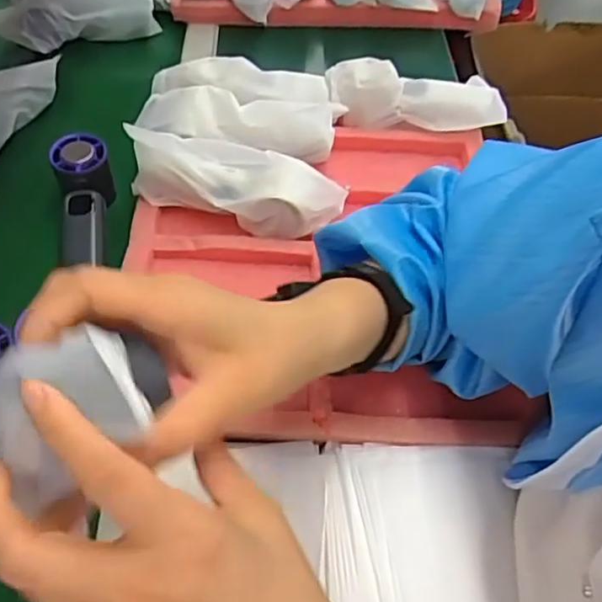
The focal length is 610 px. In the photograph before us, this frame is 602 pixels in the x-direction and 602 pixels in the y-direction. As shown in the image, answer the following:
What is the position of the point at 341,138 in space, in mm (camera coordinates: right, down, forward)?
(41, -166, 636)

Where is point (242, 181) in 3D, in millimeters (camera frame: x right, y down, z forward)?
(-52, -104, 536)

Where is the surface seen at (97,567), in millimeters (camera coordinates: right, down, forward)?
(-71, 93, 208)

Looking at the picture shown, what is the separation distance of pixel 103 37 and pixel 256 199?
1.389 ft

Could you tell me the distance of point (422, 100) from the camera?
0.635m

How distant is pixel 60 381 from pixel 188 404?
0.051 m

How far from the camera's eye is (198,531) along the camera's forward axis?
21.6cm

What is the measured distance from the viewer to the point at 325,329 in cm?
30.1

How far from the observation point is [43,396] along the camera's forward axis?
0.210 meters

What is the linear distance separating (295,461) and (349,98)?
1.249 feet

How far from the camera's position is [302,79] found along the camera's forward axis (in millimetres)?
643

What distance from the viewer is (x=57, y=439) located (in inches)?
8.03

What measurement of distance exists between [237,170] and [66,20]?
0.387 metres

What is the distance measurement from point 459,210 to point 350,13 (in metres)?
0.543

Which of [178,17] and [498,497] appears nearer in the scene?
[498,497]

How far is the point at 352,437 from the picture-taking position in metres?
0.428

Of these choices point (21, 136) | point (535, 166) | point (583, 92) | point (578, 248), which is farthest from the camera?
point (583, 92)

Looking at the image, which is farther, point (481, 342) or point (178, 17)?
point (178, 17)

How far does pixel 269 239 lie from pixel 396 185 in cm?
17.5

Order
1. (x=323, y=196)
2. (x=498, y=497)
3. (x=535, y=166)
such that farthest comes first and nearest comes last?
(x=323, y=196) > (x=498, y=497) > (x=535, y=166)

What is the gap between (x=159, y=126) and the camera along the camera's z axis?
57.2cm

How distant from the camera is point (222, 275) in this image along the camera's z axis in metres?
0.542

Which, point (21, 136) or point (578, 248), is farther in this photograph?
point (21, 136)
